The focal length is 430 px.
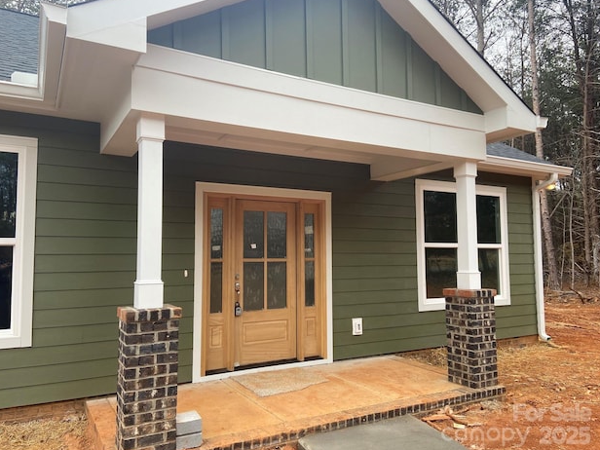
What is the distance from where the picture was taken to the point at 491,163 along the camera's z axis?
5660 mm

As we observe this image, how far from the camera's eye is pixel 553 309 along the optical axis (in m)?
10.3

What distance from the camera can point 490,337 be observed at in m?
3.95

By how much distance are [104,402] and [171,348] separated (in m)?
1.38

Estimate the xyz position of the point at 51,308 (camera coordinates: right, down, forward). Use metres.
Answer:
(-2.04, 0.68, 3.49)

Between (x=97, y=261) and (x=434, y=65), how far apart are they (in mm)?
3523

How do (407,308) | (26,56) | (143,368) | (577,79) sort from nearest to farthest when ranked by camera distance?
1. (143,368)
2. (26,56)
3. (407,308)
4. (577,79)

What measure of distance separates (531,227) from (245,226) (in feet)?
15.3

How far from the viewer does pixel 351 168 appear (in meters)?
5.11

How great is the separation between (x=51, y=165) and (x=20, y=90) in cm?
62

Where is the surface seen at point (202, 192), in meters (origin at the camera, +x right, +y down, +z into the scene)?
(-0.97, -0.32, 4.22)

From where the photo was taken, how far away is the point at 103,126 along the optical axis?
3613 mm

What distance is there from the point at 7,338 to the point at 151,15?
266cm

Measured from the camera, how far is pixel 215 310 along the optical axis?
14.2ft

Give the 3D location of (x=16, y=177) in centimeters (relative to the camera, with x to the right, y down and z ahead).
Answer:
(-230, -38, 346)

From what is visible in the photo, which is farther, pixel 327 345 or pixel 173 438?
pixel 327 345

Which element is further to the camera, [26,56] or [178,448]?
[26,56]

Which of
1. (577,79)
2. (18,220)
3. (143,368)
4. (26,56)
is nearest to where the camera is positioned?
(143,368)

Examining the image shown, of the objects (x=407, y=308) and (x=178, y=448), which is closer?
(x=178, y=448)

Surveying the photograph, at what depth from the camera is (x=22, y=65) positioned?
3.79 meters

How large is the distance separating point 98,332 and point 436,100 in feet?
12.0

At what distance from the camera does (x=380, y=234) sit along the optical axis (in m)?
5.27

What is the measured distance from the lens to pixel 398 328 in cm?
529
